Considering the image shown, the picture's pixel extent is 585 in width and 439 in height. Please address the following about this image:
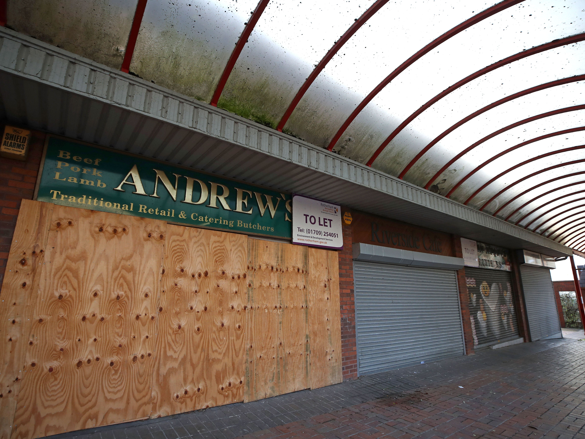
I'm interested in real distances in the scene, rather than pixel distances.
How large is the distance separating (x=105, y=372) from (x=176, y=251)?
177cm

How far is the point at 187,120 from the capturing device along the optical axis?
4119 mm

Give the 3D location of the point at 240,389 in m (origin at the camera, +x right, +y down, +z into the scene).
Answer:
(-0.83, 2.76, 4.98)

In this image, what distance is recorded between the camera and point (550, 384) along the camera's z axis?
19.8 ft

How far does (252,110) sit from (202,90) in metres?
0.83

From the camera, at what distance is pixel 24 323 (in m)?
3.67

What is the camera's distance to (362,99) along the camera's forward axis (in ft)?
17.8

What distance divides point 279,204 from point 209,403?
3563 mm

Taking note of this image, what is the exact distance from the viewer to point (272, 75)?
475cm

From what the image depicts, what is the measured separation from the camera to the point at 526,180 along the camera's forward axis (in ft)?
30.4

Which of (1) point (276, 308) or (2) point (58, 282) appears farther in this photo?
(1) point (276, 308)

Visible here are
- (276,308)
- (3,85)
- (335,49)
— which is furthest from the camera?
(276,308)

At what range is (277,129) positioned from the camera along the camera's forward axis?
5323 mm

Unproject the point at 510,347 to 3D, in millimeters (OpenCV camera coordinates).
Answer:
(8258, 4851, 11230)

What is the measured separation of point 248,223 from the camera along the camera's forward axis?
565cm

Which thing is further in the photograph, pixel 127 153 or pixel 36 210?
pixel 127 153

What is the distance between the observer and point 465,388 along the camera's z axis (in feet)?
19.1

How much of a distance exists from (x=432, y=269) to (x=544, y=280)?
36.8 ft

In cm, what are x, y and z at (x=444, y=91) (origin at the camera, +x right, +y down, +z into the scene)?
(285, -240, 560)

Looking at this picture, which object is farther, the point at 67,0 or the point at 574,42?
the point at 574,42

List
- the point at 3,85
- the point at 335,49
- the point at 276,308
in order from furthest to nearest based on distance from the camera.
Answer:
the point at 276,308 → the point at 335,49 → the point at 3,85

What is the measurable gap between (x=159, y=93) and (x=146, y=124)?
43cm

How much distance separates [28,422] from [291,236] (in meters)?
4.40
